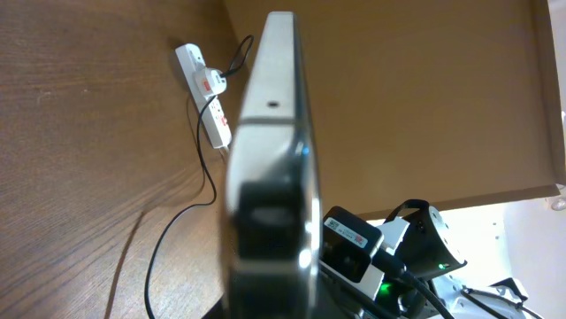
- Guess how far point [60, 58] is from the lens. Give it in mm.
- 312 millimeters
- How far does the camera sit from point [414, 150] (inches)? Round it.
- 31 inches
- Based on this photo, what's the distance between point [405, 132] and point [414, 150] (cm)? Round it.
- 5 centimeters
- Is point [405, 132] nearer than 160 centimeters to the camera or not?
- yes
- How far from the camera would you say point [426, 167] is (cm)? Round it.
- 78 centimeters
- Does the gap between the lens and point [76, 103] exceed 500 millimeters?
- no
